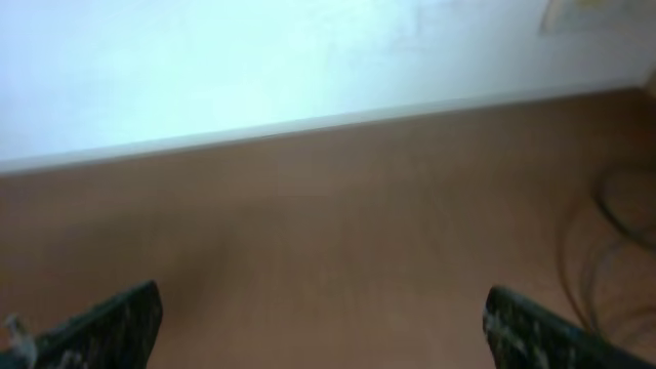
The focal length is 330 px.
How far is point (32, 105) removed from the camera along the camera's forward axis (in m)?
0.514

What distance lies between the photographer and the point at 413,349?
0.354m

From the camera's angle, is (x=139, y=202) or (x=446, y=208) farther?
(x=139, y=202)

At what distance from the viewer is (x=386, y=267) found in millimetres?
419

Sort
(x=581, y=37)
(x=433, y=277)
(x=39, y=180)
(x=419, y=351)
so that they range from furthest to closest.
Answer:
(x=39, y=180), (x=581, y=37), (x=433, y=277), (x=419, y=351)

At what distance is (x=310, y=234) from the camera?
46.2 cm

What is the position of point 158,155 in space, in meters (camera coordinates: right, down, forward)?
(-0.302, -0.050, 0.600)

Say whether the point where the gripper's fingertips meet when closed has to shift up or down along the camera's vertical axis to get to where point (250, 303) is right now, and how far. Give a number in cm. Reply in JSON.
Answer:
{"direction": "down", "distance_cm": 11.2}

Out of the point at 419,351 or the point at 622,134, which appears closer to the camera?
the point at 419,351

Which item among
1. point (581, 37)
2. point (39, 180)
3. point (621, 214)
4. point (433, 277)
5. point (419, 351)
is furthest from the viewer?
point (39, 180)

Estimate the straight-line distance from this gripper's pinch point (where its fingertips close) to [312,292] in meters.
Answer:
0.327

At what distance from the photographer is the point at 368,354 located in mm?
355

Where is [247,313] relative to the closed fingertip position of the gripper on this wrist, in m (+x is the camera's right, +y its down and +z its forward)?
(-0.093, 0.121, 0.302)

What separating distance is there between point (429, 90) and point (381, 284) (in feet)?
1.133

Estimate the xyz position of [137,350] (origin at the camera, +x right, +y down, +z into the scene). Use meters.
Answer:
(-0.048, 0.042, 0.084)

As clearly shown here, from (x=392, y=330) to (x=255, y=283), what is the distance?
0.174 metres

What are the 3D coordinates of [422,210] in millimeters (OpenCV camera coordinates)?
(137, 39, 469)

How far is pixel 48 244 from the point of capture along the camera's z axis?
1.612 ft

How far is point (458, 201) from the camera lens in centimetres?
47.3

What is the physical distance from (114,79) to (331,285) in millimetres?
440

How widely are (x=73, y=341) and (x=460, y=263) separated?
41.6 centimetres

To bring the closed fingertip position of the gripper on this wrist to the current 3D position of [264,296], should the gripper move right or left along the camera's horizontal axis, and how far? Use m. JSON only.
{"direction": "left", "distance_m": 0.074}

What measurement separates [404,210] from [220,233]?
0.864 feet

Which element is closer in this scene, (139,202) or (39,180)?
(139,202)

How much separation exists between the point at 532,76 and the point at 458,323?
0.445 meters

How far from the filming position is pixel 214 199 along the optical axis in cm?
52.0

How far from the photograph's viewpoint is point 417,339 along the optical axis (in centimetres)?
36.0
